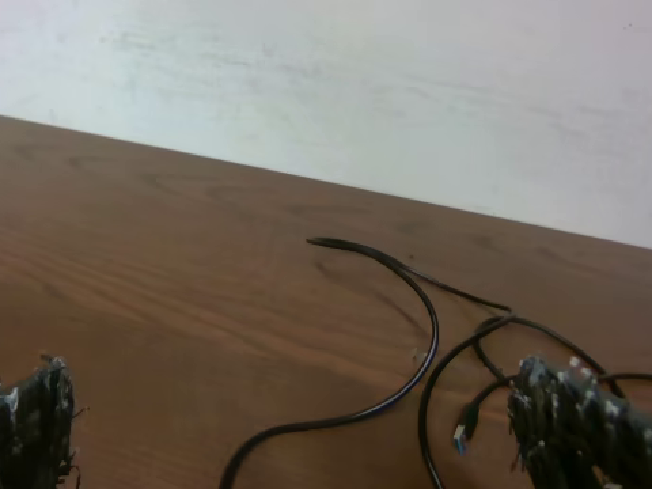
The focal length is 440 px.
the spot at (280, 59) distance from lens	55 centimetres
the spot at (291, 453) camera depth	26 centimetres
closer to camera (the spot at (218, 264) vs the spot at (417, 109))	the spot at (218, 264)
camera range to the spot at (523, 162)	56 centimetres
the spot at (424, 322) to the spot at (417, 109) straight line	28 centimetres
